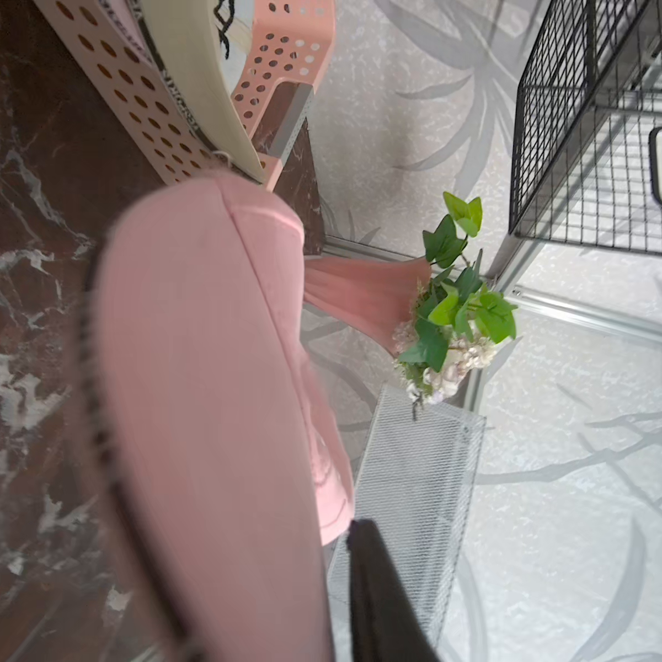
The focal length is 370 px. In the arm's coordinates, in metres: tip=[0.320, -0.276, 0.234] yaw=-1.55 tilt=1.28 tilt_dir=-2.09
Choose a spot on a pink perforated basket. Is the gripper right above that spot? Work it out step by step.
Pink perforated basket: pixel (292, 31)
Spot straight below the gripper: left of the picture
Gap right in the picture ≈ 0.375 m
Gap up in the picture ≈ -0.039 m
Picture right, in the arm's axes = (cos(yaw), sin(yaw)) = (cos(-1.55), sin(-1.55)) = (0.021, -1.000)
Picture up, in the arm's axes = (-sin(yaw), cos(yaw)) = (1.000, 0.021)
Move = gap right × picture right + gap up × picture up = 0.375 × (0.021, -1.000) + (-0.039) × (1.000, 0.021) = (-0.031, -0.376) m
Target = tip + move = (0.320, -0.276) + (-0.031, -0.376) = (0.289, -0.652) m
Distance to move = √((-0.031)² + (-0.376)²) = 0.377 m
Lined up (within 0.02 m)? 0.377 ≥ 0.02, so no
